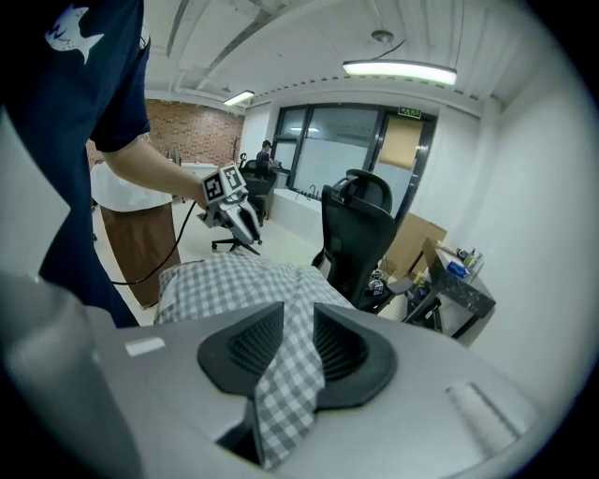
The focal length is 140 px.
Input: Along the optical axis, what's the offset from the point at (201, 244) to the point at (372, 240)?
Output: Approximately -1.10 meters.
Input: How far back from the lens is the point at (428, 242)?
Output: 1.25 meters.
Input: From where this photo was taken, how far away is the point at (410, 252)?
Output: Approximately 1.75 meters.
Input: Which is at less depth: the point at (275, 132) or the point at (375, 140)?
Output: It looks like the point at (375, 140) is nearer.
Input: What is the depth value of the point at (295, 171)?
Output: The depth is 3.21 meters.
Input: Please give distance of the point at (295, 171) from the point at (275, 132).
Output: It comes to 1.31 meters.
